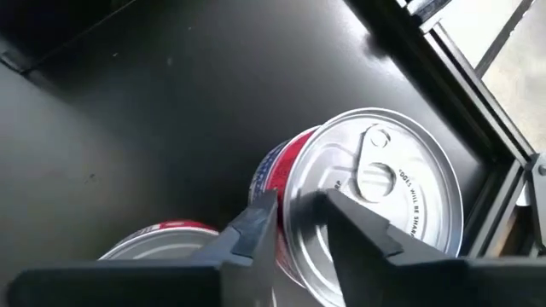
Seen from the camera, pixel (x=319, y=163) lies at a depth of 102 millimeters.
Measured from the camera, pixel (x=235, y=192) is 155 millimeters away.
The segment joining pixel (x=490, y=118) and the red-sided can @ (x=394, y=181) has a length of 170 millimeters.
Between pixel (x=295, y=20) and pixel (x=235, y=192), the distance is 118 millimeters.
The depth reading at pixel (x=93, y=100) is 134 millimeters.
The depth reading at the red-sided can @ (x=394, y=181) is 114 millimeters.
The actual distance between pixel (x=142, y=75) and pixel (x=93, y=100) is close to 27 millimeters.
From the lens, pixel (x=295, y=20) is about 183 millimeters away.
